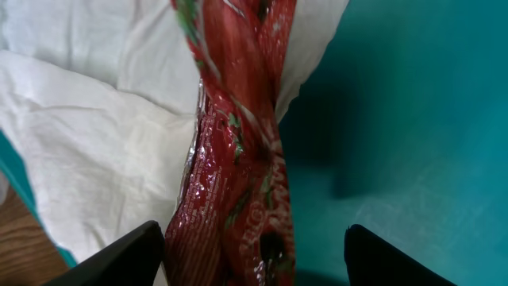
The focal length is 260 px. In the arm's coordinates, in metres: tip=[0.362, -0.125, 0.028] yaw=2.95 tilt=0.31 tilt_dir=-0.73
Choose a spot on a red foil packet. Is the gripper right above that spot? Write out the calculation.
Red foil packet: at (230, 242)
Going straight down, the gripper lands at: (252, 234)
Gap right in the picture ≈ -0.001 m
Gap up in the picture ≈ 0.010 m (as if seen from straight overhead; perspective puts the point's pixel below the landing spot)
Picture right, in the arm's axes = (cos(yaw), sin(yaw)) = (cos(2.95), sin(2.95)) = (-0.982, 0.190)
Picture up, in the arm's axes = (-sin(yaw), cos(yaw)) = (-0.190, -0.982)
Move = gap right * picture right + gap up * picture up = -0.001 * (-0.982, 0.190) + 0.010 * (-0.190, -0.982) = (-0.001, -0.010) m
New position = tip + move = (0.362, -0.125) + (-0.001, -0.010) = (0.361, -0.135) m
Distance to move = sqrt((-0.001)^2 + (-0.010)^2) = 0.010 m
Lined up (within 0.02 m)? 0.010 < 0.02, so yes
